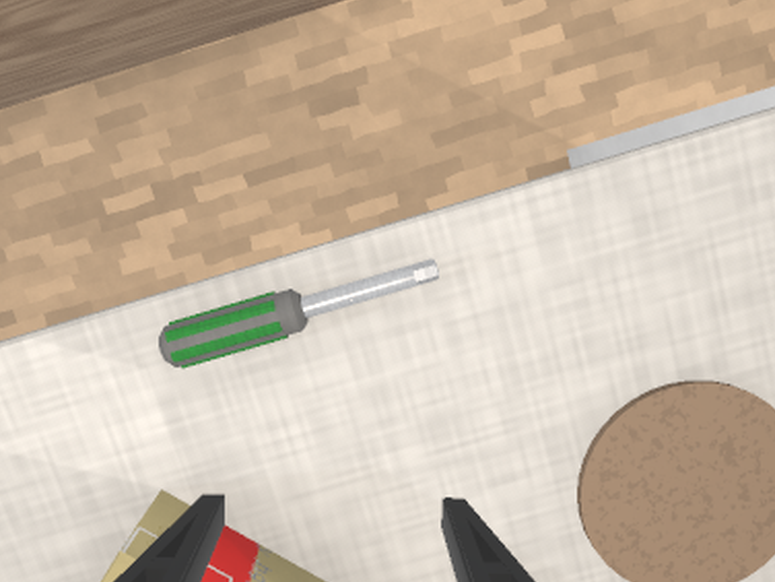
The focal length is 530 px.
Operator check: the screwdriver left or right of TCP?
A: left
B: right
Answer: A
Operator check: the coaster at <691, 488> left or right of TCP?
A: left
B: right
Answer: B
Operator check: point <159, 508> left or right of TCP?
A: left
B: right
Answer: A
Operator check: point <139, 304> left or right of TCP?
A: left
B: right
Answer: A
